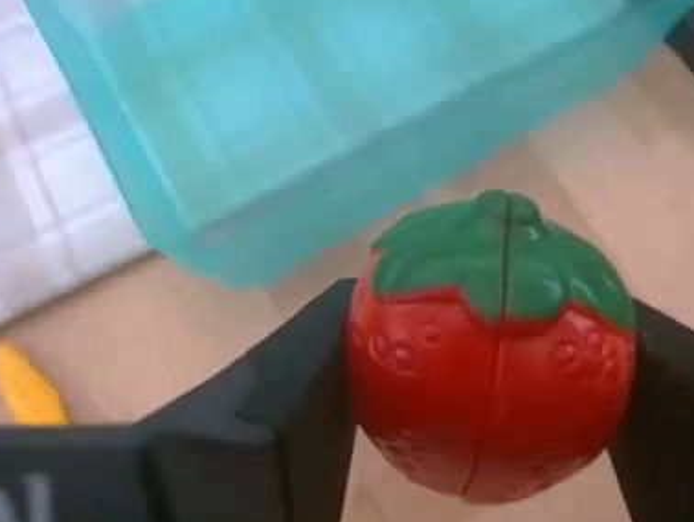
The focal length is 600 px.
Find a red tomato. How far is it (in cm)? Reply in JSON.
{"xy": [491, 328], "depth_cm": 7.5}
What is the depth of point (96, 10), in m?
0.298
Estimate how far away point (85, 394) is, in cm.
23.6
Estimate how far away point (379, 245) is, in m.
0.091
